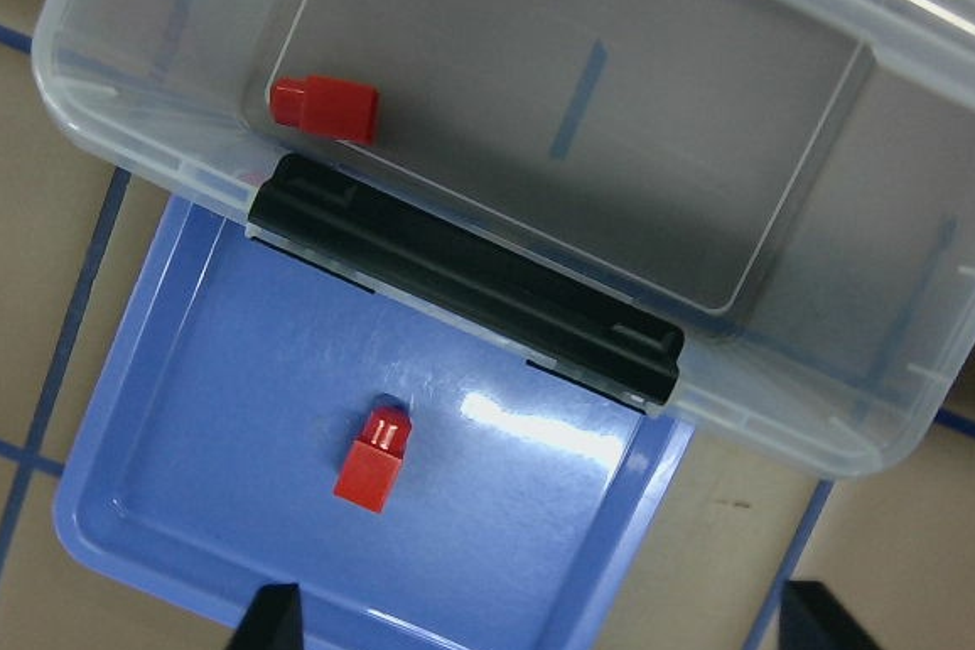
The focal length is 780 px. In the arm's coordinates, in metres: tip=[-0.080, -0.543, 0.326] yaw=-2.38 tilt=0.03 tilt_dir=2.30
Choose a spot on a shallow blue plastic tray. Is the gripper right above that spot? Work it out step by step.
Shallow blue plastic tray: pixel (466, 596)
Spot straight below the gripper: (504, 335)
Gap right in the image ~ -0.026 m
Gap up in the image ~ -0.170 m
Image right, in the arm's axes = (cos(yaw), sin(yaw)) = (cos(-2.38), sin(-2.38)) = (-0.724, -0.690)
Image up, in the arm's axes = (-sin(yaw), cos(yaw)) = (0.690, -0.724)
Move = gap right * image right + gap up * image up = -0.026 * (-0.724, -0.690) + (-0.170) * (0.690, -0.724) = (-0.098, 0.141) m
Target = tip + move = (-0.080, -0.543) + (-0.098, 0.141) = (-0.178, -0.402) m
Length of the move = sqrt((-0.098)**2 + 0.141**2) = 0.172 m
Lined up (within 0.02 m)? 0.172 >= 0.02, so no
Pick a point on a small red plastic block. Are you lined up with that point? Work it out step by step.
Small red plastic block: pixel (328, 107)
Spot straight below the gripper: (504, 335)
Gap right in the image ~ -0.096 m
Gap up in the image ~ 0.134 m
Image right, in the arm's axes = (cos(yaw), sin(yaw)) = (cos(-2.38), sin(-2.38)) = (-0.724, -0.690)
Image up, in the arm's axes = (-sin(yaw), cos(yaw)) = (0.690, -0.724)
Move = gap right * image right + gap up * image up = -0.096 * (-0.724, -0.690) + 0.134 * (0.690, -0.724) = (0.162, -0.031) m
Target = tip + move = (-0.080, -0.543) + (0.162, -0.031) = (0.082, -0.574) m
Length of the move = sqrt(0.162**2 + (-0.031)**2) = 0.165 m
Lined up (within 0.02 m)? 0.165 >= 0.02, so no
